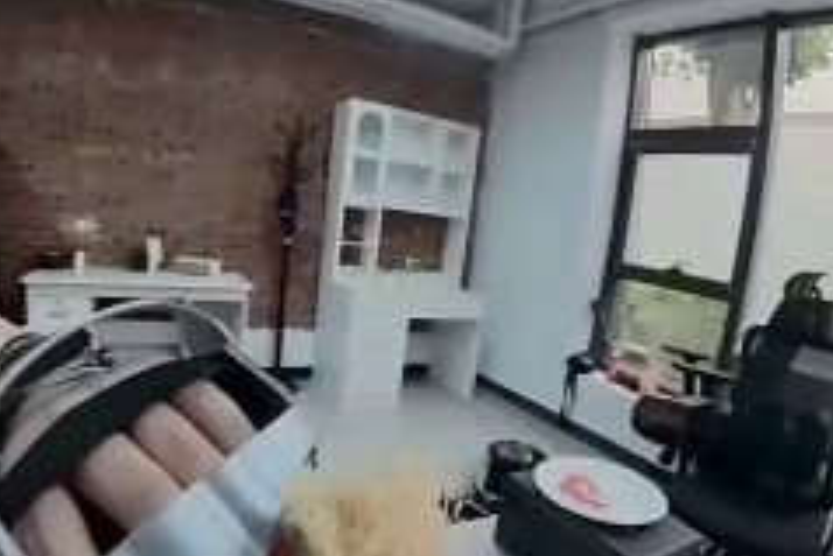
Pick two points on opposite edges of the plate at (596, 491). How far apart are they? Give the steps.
Physical span ≈ 15.4 cm
Edge pixels: (538, 470), (668, 513)
Span in the image = sqrt((668 - 538)^2 + (513 - 470)^2) = 137 px
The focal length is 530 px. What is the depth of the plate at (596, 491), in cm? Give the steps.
Distance = focal length * physical span / span in the image = 530 * 15.4 / 137 = 59.6 cm
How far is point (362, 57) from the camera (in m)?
3.356
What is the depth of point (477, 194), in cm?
399.0
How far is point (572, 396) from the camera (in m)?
3.192
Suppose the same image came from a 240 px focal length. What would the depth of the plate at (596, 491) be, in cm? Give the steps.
Distance = focal length * physical span / span in the image = 240 * 15.4 / 137 = 27.0 cm
